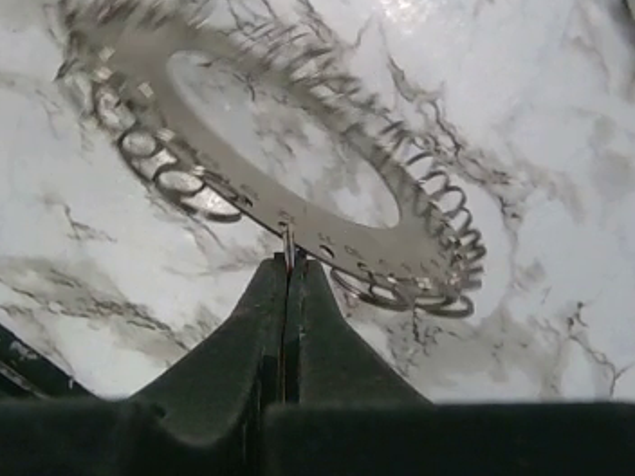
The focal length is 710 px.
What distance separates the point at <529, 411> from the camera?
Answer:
1.3 in
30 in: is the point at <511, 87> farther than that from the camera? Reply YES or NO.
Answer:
NO
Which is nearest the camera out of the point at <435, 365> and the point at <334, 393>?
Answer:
the point at <334, 393>
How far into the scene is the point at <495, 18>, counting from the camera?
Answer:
11.6 in
